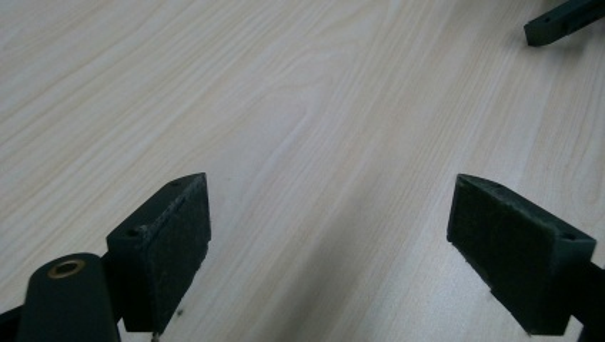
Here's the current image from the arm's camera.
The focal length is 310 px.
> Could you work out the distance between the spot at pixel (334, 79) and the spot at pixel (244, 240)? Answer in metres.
Best guess: 0.115 m.
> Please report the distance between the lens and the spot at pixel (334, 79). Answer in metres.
About 0.199 m.
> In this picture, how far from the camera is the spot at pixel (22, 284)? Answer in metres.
Depth: 0.139 m.
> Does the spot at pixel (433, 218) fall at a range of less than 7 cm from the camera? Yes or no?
No.
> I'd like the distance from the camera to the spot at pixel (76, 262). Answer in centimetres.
6.2 cm from the camera.
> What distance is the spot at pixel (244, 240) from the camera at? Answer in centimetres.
Looks like 15.2 cm.
